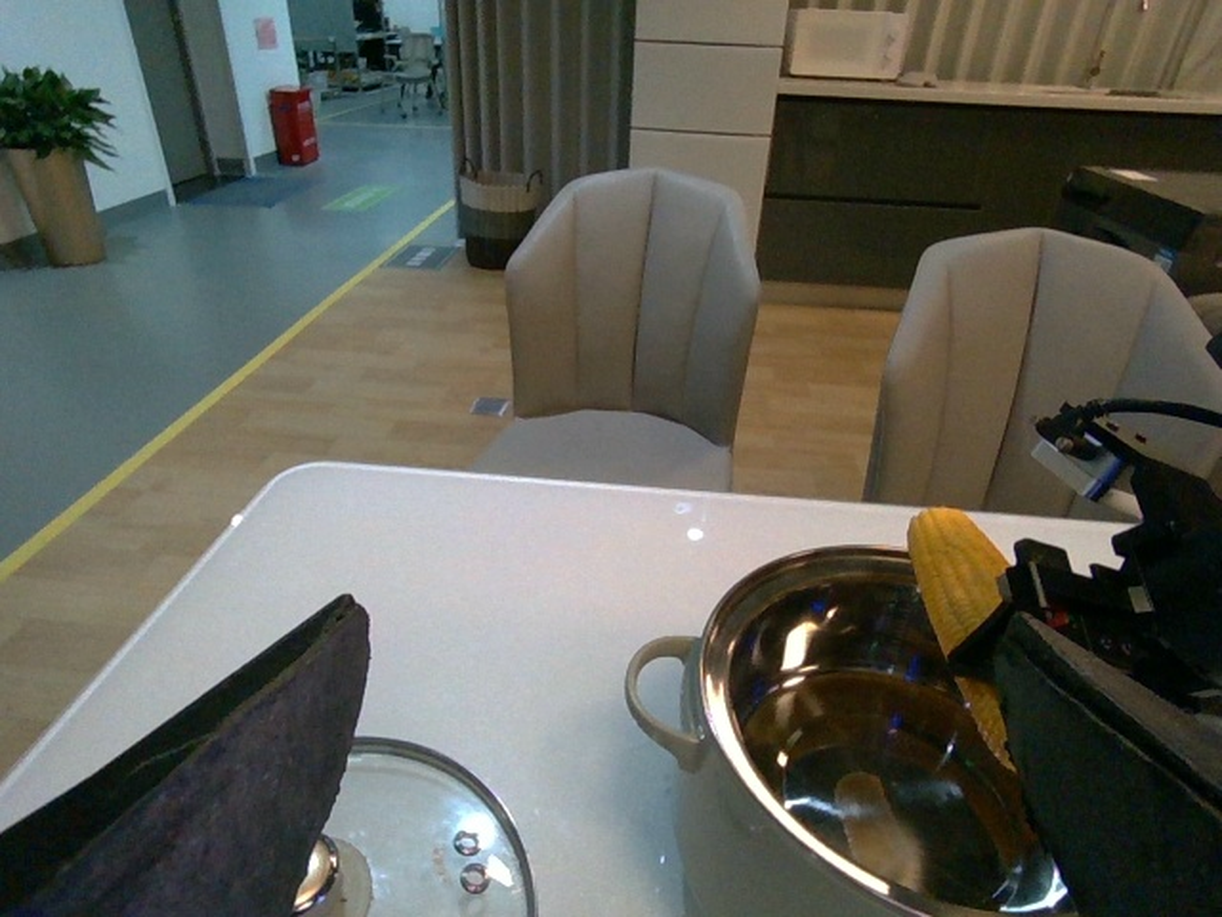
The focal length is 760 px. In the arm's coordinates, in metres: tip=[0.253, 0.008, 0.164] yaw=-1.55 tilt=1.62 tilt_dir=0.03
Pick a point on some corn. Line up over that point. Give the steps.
Corn: pixel (955, 574)
Where the gripper would land: below the picture
Offset right in the picture ≈ 0.157 m
Offset up in the picture ≈ 0.213 m
Picture right, in the arm's axes = (cos(yaw), sin(yaw)) = (cos(-1.55), sin(-1.55)) = (0.021, -1.000)
Picture up, in the arm's axes = (-sin(yaw), cos(yaw)) = (1.000, 0.021)
Move = offset right × picture right + offset up × picture up = 0.157 × (0.021, -1.000) + 0.213 × (1.000, 0.021) = (0.216, -0.153) m
New position = tip + move = (0.253, 0.008) + (0.216, -0.153) = (0.469, -0.145) m
Distance to move = √(0.216² + (-0.153)²) = 0.265 m
Lined up to begin with (within 0.02 m)? 0.265 ≥ 0.02, so no
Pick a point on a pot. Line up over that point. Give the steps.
Pot: pixel (718, 841)
Where the gripper would land: below the picture
Offset right in the picture ≈ 0.052 m
Offset up in the picture ≈ 0.166 m
Picture right, in the arm's axes = (cos(yaw), sin(yaw)) = (cos(-1.55), sin(-1.55)) = (0.021, -1.000)
Picture up, in the arm's axes = (-sin(yaw), cos(yaw)) = (1.000, 0.021)
Move = offset right × picture right + offset up × picture up = 0.052 × (0.021, -1.000) + 0.166 × (1.000, 0.021) = (0.167, -0.049) m
New position = tip + move = (0.253, 0.008) + (0.167, -0.049) = (0.420, -0.041) m
Distance to move = √(0.167² + (-0.049)²) = 0.174 m
Lined up to begin with (within 0.02 m)? 0.174 ≥ 0.02, so no
